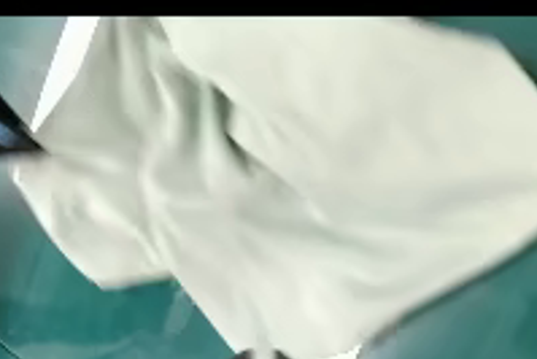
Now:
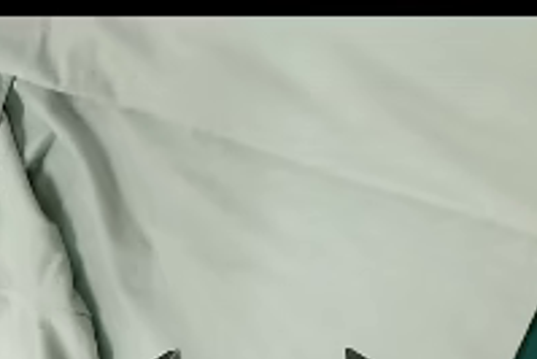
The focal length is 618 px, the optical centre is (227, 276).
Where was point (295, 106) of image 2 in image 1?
out of view
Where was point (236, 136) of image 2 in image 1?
[505, 63]
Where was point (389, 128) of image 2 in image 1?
out of view
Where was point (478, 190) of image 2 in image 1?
out of view
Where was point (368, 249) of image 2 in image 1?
out of view
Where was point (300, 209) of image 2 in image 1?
out of view
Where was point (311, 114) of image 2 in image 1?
out of view
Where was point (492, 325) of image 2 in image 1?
out of view
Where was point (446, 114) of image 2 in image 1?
out of view
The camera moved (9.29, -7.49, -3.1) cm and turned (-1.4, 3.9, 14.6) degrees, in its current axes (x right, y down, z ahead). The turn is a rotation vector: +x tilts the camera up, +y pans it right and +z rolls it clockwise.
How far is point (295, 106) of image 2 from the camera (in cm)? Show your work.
In image 1: out of view, so can't triangulate
Estimated depth: about 37.3 cm
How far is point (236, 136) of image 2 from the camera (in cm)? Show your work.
In image 1: (505, 63)
Lens distortion: small
Corrected for the turn = (505, 63) rotated by (1.4, -3.9, -14.6) degrees = (396, -6)
Disparity in x = 396 - 236 = 160 px
Pixels from centre = 396 - 227 = 169 px
Depth = (focal length * move right - pixels from centre * move ahead) / disparity = (618 * 9.29 - 169 * (-3.1)) / 160 = (5741.22 - (-523.9)) / 160 = 6265.12 / 160 = 39.2 cm
